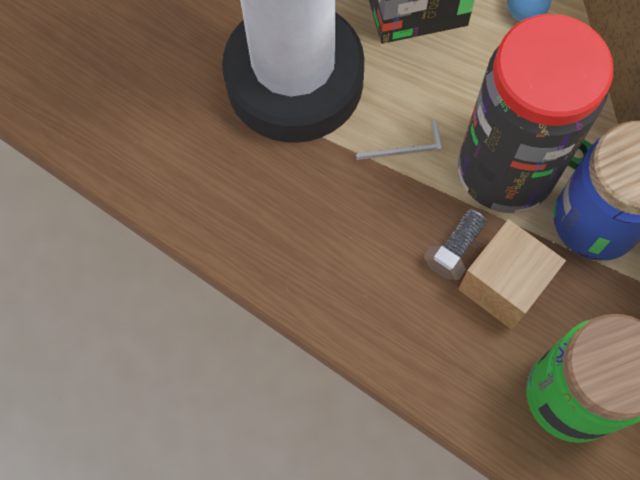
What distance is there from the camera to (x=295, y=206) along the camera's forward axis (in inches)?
25.12

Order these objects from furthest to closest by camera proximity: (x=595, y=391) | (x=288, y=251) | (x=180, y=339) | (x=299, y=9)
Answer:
(x=180, y=339), (x=288, y=251), (x=299, y=9), (x=595, y=391)

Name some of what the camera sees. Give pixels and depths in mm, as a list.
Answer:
- cube (510,274): 572 mm
- jar (589,380): 488 mm

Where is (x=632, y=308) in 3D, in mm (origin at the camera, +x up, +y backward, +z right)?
(-47, -610, 214)

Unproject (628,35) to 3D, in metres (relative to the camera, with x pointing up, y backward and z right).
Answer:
(0.141, -0.614, 0.212)

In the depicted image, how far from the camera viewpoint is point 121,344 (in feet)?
4.212

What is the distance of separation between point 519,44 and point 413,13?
0.522ft

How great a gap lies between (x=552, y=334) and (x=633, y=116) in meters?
0.164

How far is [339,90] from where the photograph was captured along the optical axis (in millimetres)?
628

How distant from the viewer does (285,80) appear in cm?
60.7

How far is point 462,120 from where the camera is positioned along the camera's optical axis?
65.8cm

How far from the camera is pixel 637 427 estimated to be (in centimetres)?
58.4

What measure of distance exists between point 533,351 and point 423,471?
664 mm

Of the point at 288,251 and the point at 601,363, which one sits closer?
the point at 601,363

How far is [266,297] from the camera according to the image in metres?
0.616

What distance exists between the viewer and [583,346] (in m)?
0.494

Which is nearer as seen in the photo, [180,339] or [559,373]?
[559,373]

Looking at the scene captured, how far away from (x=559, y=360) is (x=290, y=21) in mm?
255
